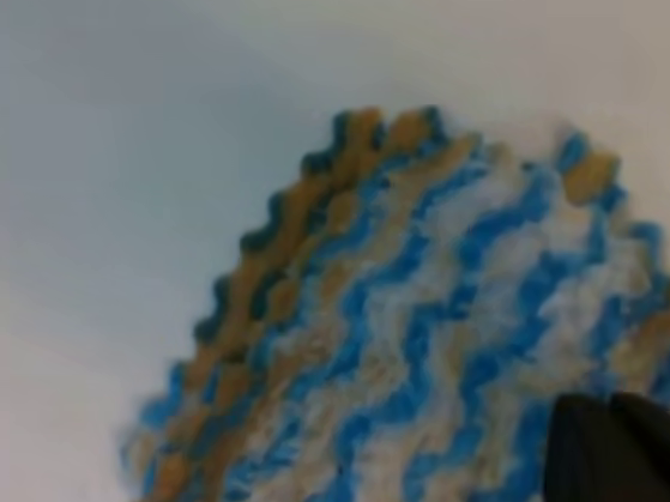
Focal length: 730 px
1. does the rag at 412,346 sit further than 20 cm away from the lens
no
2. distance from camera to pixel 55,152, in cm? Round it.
That's 15 cm.
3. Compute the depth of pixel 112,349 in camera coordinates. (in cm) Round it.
Close to 15 cm.
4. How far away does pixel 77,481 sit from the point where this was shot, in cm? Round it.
I'd estimate 15 cm.
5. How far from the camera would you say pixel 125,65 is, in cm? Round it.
Around 15 cm.
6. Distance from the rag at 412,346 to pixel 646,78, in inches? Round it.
Best guess: 3 in.
